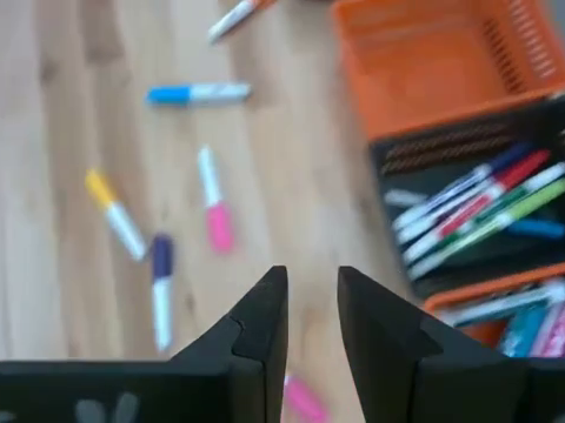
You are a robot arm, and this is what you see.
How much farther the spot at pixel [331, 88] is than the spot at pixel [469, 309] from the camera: 3.4 inches.
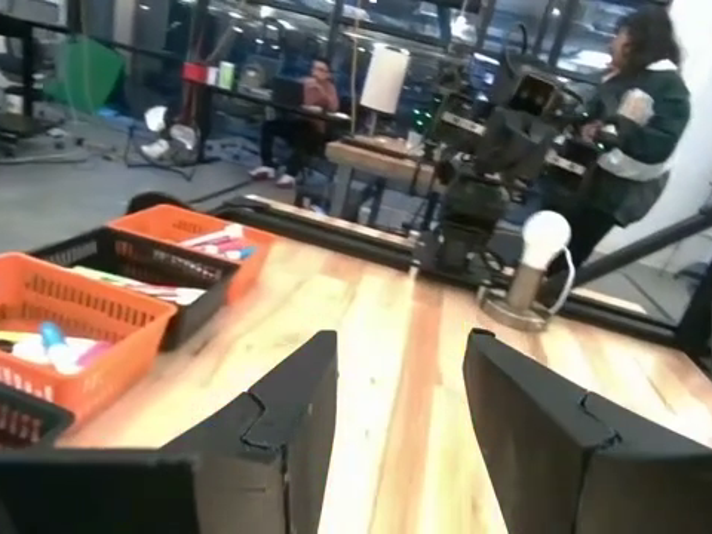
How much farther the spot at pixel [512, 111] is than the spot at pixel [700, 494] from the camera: 19.5 inches.
